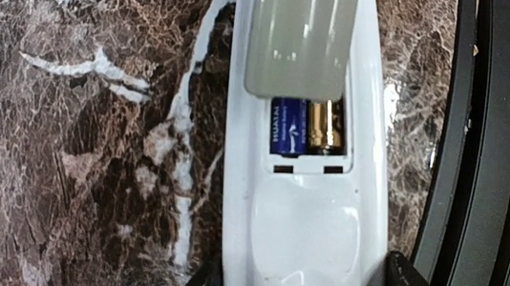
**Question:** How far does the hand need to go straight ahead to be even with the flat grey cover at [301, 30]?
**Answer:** 5 millimeters

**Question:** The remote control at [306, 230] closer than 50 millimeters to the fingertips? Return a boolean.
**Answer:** True

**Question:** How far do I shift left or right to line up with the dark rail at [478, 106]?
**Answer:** 73 millimeters right

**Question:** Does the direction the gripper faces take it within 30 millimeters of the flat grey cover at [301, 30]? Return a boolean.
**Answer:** False

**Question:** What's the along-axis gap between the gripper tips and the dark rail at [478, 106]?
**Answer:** 49 millimeters

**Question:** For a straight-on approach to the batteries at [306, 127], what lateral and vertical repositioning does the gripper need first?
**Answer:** 0 millimeters left, then 42 millimeters up

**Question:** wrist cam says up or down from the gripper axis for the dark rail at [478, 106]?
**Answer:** Up

